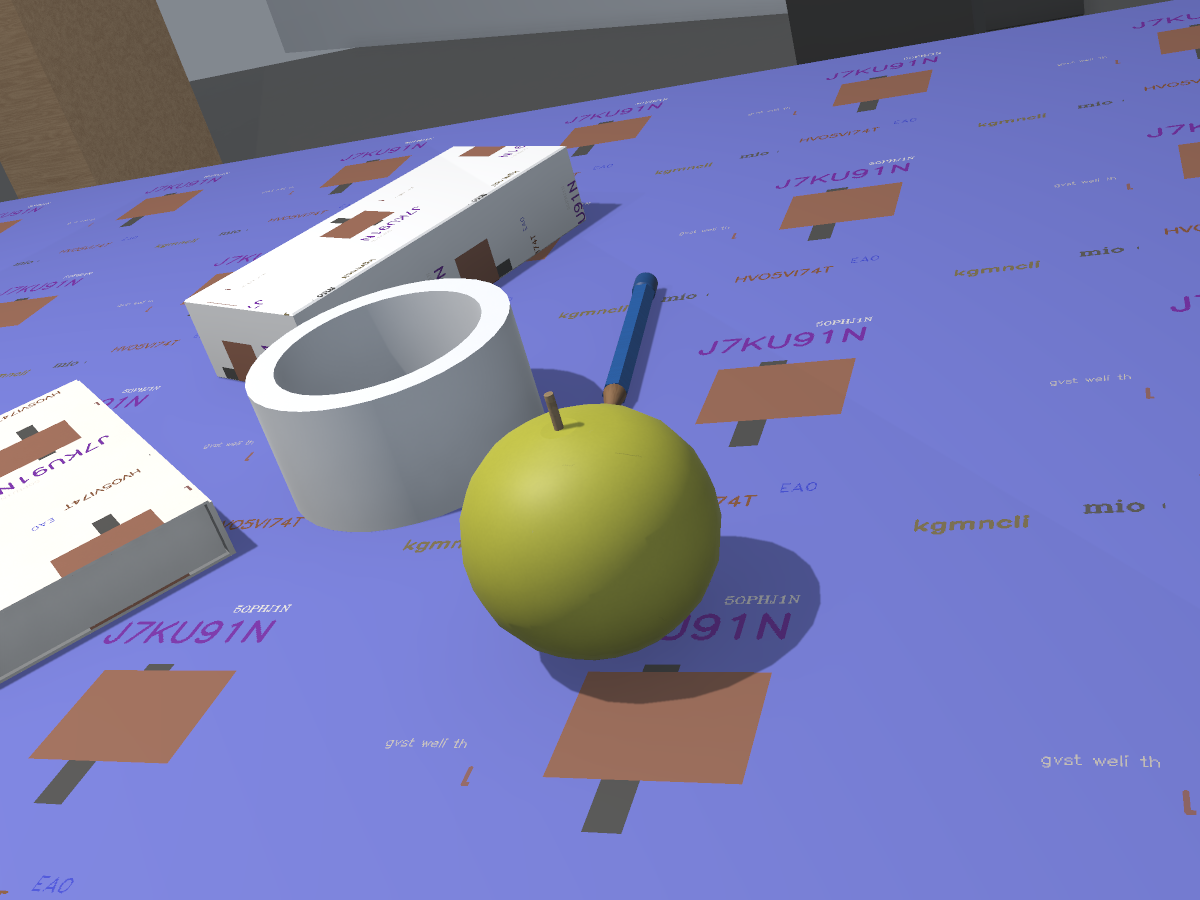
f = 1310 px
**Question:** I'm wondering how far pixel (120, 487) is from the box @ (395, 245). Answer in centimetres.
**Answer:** ~16.6 cm

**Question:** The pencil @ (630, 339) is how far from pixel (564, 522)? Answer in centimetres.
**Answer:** ~19.5 cm

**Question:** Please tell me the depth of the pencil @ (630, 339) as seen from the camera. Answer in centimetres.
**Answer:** ~50.0 cm

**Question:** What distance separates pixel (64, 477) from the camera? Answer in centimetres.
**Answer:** ~49.0 cm

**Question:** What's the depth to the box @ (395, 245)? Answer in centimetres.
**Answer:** ~57.1 cm

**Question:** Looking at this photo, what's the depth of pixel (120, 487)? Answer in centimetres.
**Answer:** ~47.0 cm

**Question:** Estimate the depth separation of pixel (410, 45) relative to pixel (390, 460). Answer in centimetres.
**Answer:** ~472.6 cm

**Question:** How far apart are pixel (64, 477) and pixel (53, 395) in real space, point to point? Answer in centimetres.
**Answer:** ~9.2 cm

